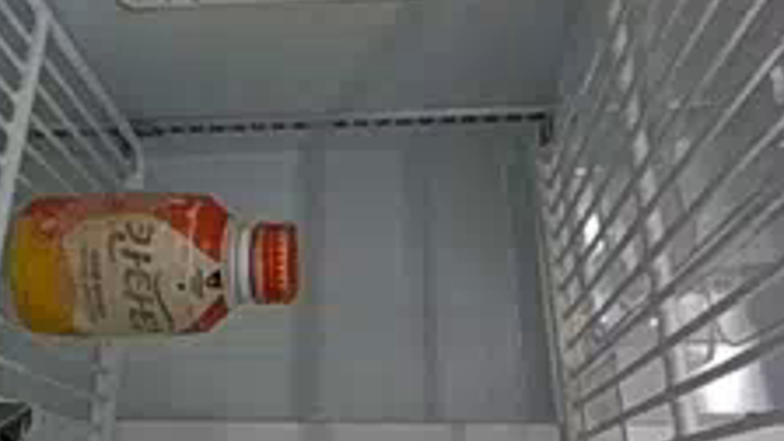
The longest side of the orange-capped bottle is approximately 0.131 metres.
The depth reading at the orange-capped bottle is 0.330 metres.
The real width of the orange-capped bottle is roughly 0.063 metres.
